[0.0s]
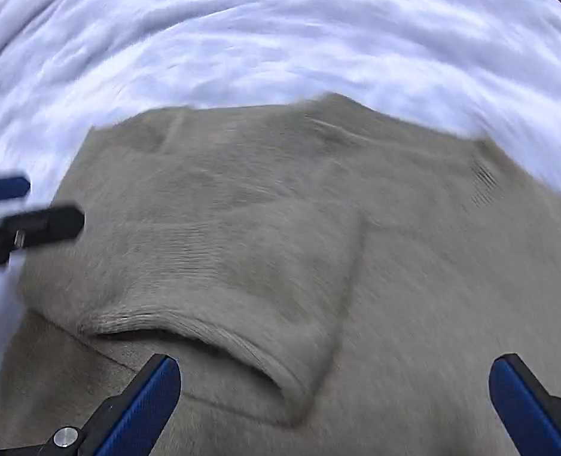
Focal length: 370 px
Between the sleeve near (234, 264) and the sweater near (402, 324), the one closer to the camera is the sweater.
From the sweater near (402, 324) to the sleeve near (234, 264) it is 9 cm.
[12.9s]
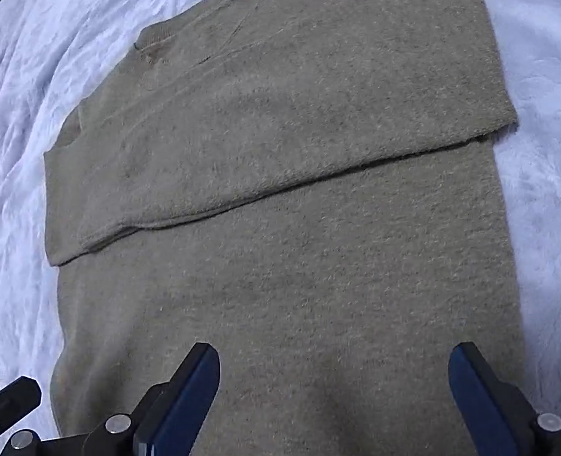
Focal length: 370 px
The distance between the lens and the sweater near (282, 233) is 21 cm.
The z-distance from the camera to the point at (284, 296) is 20 cm.
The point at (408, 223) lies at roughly 18 cm from the camera.
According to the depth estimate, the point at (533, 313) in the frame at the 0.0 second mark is 16 cm from the camera.
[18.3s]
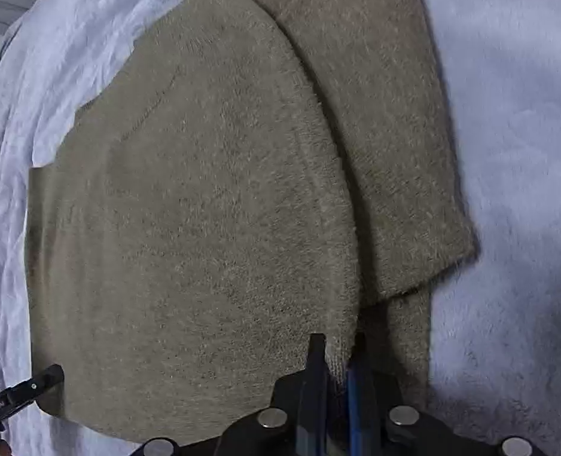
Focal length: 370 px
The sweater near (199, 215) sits 16 cm from the camera.
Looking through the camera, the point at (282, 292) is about 13 cm away.
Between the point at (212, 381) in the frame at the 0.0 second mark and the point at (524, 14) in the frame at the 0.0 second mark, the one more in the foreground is the point at (212, 381) in the frame at the 0.0 second mark.
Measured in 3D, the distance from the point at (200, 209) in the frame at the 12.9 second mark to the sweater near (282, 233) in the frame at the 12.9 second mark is 6 cm.
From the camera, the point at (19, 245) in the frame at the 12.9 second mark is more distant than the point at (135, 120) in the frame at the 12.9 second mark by 11 cm.
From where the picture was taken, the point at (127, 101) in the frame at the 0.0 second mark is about 29 cm away.
